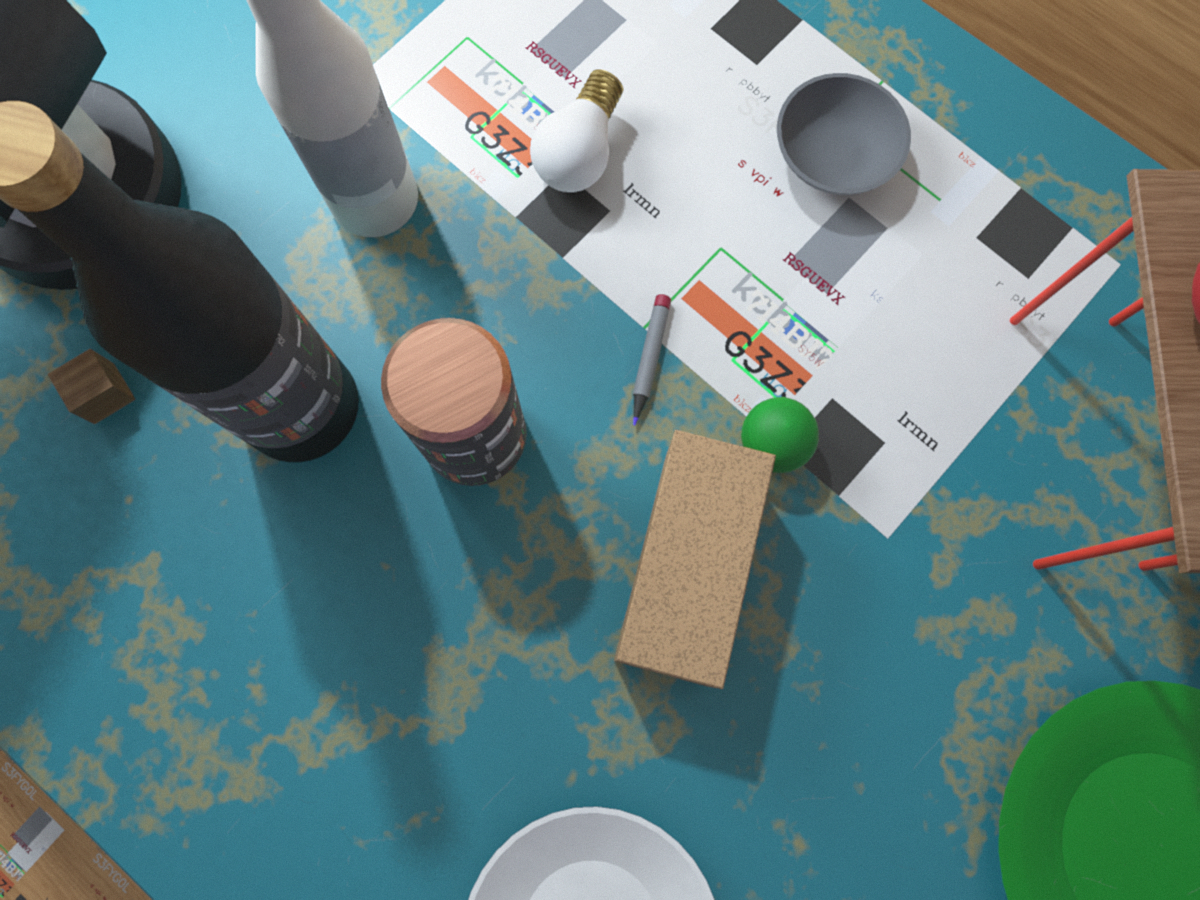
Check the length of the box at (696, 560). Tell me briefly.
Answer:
13 cm or so.
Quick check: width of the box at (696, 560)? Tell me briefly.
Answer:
roughly 6 cm
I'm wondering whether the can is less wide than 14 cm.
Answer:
yes
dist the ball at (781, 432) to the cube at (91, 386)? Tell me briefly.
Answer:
Approximately 42 cm.
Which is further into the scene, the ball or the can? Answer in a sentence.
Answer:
The ball lies farther out.
